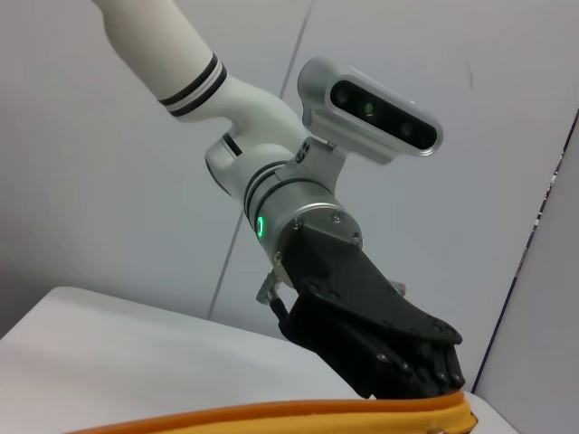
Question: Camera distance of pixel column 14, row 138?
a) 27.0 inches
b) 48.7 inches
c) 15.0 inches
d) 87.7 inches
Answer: a

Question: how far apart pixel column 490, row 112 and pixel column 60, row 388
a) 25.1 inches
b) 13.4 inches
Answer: a

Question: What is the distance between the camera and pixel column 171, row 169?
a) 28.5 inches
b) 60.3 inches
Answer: a

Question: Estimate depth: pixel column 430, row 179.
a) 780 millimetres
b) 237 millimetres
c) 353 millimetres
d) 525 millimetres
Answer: a

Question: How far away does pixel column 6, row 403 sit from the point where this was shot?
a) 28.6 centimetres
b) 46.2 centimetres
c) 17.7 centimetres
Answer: b

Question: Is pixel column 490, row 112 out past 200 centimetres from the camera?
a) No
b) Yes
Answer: a

